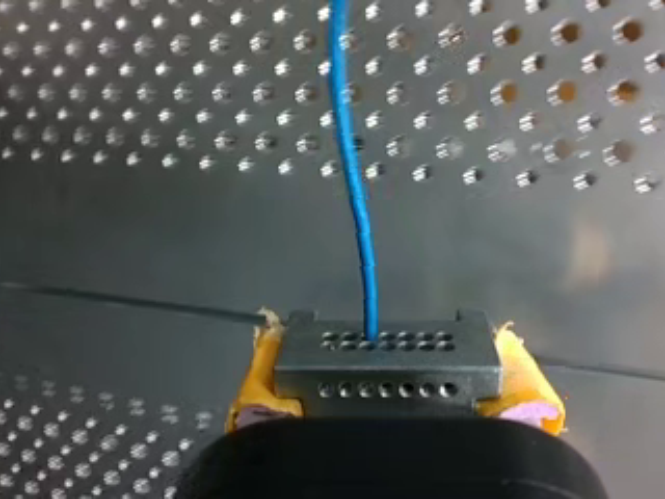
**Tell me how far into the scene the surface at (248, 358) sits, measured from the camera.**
29 cm

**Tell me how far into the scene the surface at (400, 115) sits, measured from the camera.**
24 cm

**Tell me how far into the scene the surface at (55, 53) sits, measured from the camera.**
31 cm

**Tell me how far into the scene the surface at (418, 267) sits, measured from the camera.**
25 cm

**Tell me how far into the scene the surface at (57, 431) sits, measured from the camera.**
35 cm

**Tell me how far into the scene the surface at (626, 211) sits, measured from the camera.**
21 cm

